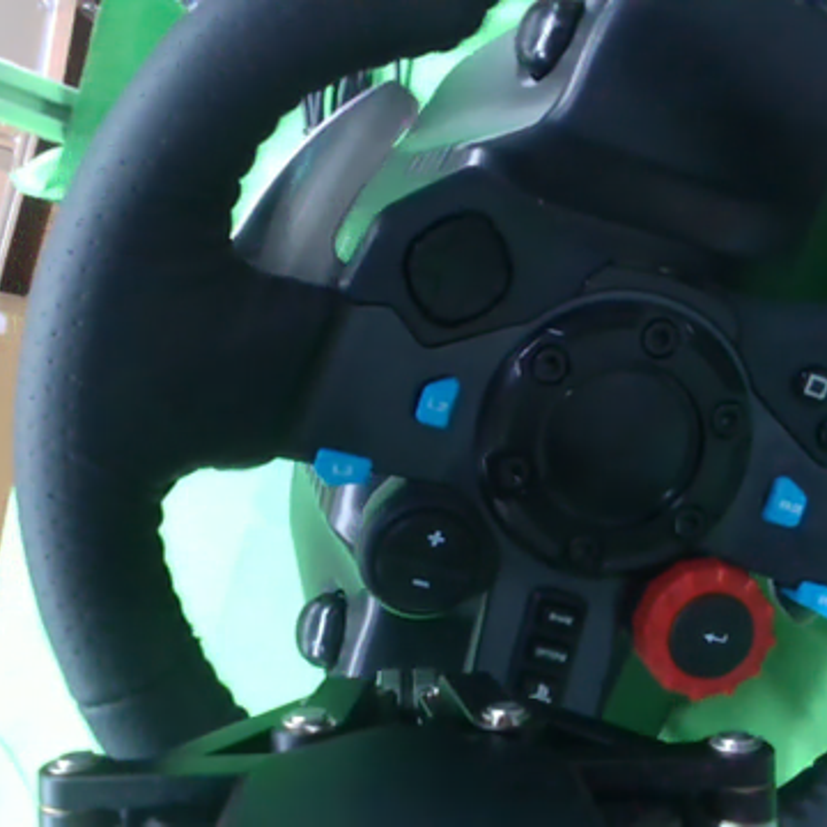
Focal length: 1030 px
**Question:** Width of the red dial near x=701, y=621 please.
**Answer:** 3.5 centimeters

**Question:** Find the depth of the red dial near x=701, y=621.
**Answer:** 26.0 centimeters

